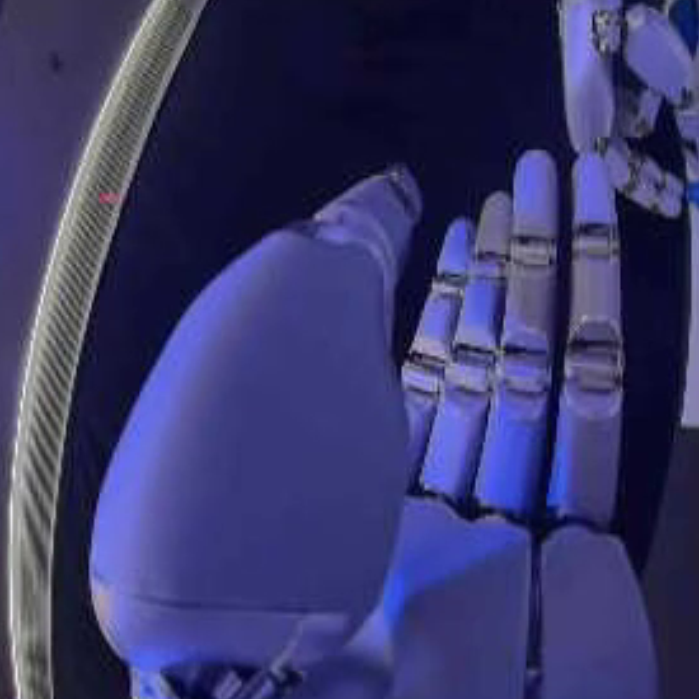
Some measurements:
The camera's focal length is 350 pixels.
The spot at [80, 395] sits 1078 mm from the camera.
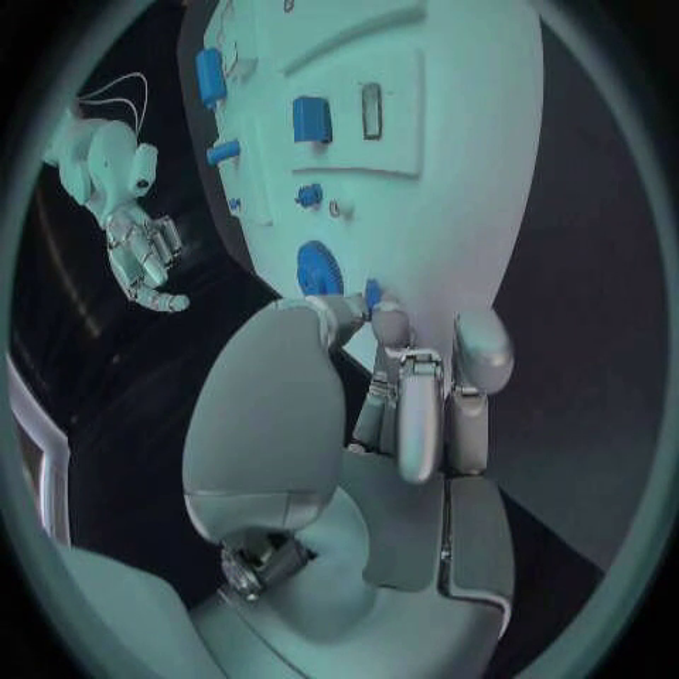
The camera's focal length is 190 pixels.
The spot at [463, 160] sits 74 mm from the camera.
